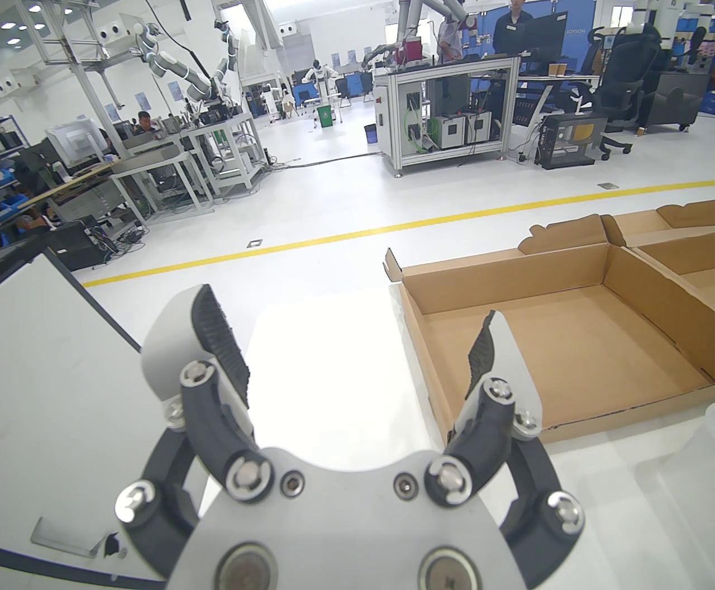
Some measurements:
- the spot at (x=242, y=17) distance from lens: 4.49 metres.
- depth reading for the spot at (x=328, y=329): 0.42 metres.
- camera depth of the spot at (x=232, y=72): 3.87 metres.
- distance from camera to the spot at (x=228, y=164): 3.37 metres.
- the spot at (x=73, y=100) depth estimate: 3.30 metres.
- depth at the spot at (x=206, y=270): 2.06 metres.
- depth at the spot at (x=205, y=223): 2.84 metres.
